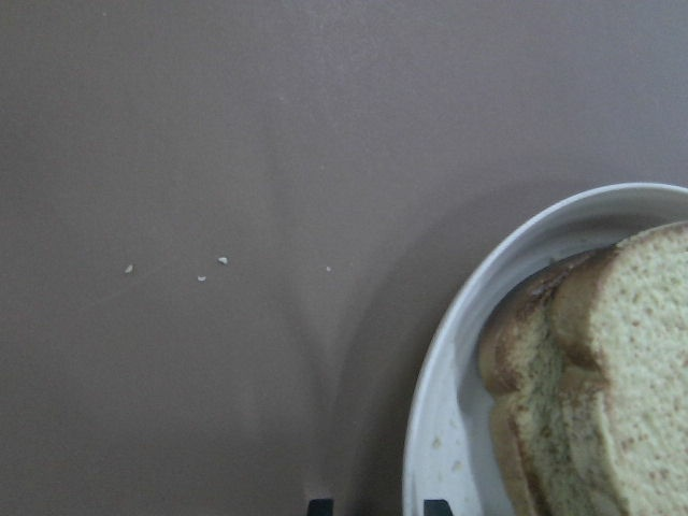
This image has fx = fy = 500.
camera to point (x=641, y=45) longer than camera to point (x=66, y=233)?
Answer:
yes
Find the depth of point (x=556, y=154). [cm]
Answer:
20.5
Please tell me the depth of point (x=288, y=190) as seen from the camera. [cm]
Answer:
17.3
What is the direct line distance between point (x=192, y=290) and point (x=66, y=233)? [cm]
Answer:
4.1
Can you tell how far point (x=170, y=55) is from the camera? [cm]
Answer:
16.9
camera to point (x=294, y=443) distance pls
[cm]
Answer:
16.2
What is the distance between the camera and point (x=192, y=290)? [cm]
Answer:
16.1
